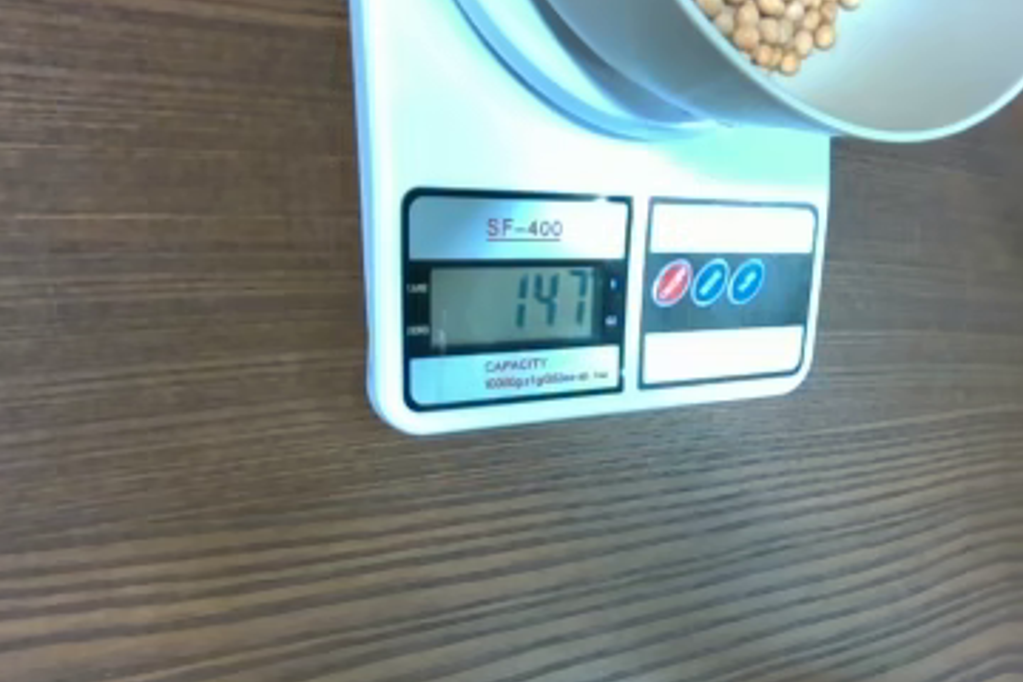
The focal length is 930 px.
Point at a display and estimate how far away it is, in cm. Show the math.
Position in the image: (498, 302)
Edges: (514, 268), (514, 342)
Span in pixels = 342 - 268 = 74 px
Real span ≈ 1.9 cm
Depth = focal length × real span / span in pixels = 930 × 1.9 / 74 = 23.9 cm
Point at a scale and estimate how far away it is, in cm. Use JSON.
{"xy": [592, 225], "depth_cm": 25.1}
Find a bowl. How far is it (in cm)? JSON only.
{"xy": [953, 32], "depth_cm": 23.5}
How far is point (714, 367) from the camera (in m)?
0.288
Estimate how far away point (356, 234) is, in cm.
23.7
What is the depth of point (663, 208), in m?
0.262
